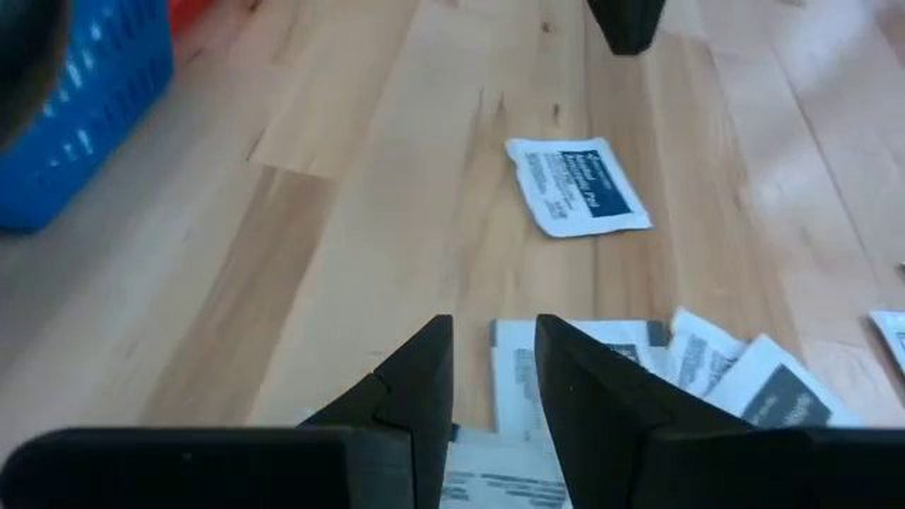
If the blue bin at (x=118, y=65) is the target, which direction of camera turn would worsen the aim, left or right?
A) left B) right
B)
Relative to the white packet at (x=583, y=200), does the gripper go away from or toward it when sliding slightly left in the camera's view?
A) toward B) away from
B)
